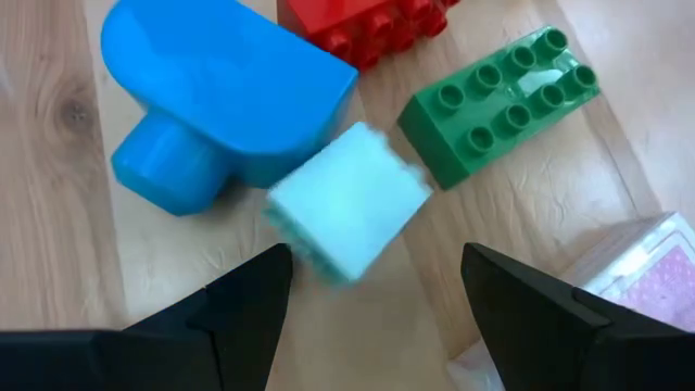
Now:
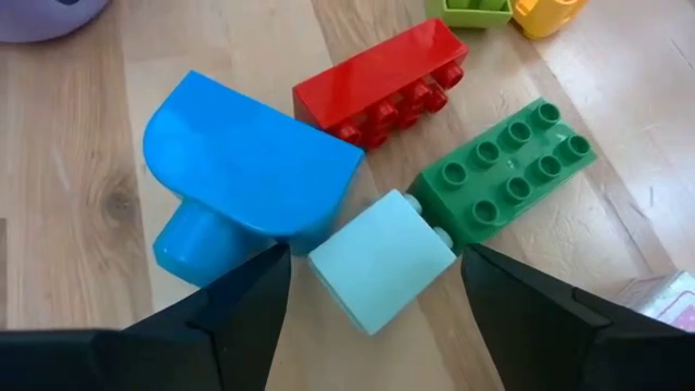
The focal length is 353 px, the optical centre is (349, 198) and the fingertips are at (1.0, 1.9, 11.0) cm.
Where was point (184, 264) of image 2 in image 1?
[148, 182]
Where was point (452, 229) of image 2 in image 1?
[443, 157]
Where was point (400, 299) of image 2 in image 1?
[382, 237]
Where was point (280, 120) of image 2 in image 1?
[261, 25]
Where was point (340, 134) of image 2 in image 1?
[328, 44]
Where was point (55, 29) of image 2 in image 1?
out of view
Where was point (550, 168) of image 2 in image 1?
[552, 99]
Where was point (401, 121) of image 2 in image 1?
[395, 42]
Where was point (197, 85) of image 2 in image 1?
out of view
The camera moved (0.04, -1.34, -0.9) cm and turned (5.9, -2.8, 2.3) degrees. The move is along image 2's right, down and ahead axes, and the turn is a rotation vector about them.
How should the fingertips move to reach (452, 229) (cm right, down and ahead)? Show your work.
Same point in image 1: (443, 157)
Lens distortion: small
Without the rotation = (443, 157) rotated by (-5.9, 2.8, -2.3) degrees = (460, 189)
Disparity in y = 189 − 229 = -40 px
Pixels from centre = 189 − 198 = -9 px
Depth = (focal length × move down − pixels from centre × move ahead) / disparity = (353 × (-1.34) − (-9) × (-0.9)) / (-40) = (-473.02 − 8.1) / (-40) = -481.12 / (-40) = 12.0 cm
Right of the camera = (x − centre x) × depth / focal length = (452 − 349) × 12.0 / 353 = 3.5 cm
Down from the camera = (y − centre y) × depth / focal length = (229 − 198) × 12.0 / 353 = 1.1 cm
Offset = (right, down, depth) − fingertips = (3.5, 1.1, 12.0) − (1.0, 1.9, 11.0) = (2.5, -0.8, 1.0) cm
Between the fingers? maybe
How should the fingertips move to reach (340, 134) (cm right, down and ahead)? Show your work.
Same point in image 1: (328, 44)
Lens distortion: small
Without the rotation = (328, 44) rotated by (-5.9, 2.8, -2.3) degrees = (341, 86)
Disparity in y = 86 − 134 = -48 px
Pixels from centre = 86 − 198 = -112 px
Depth = (focal length × move down − pixels from centre × move ahead) / disparity = (353 × (-1.34) − (-112) × (-0.9)) / (-48) = (-473.02 − 100.8) / (-48) = -573.82 / (-48) = 12.0 cm
Right of the camera = (x − centre x) × depth / focal length = (340 − 349) × 12.0 / 353 = -0.3 cm
Down from the camera = (y − centre y) × depth / focal length = (134 − 198) × 12.0 / 353 = -2.2 cm
Offset = (right, down, depth) − fingertips = (-0.3, -2.2, 12.0) − (1.0, 1.9, 11.0) = (-1.3, -4.1, 1.0) cm
Between the fingers? no
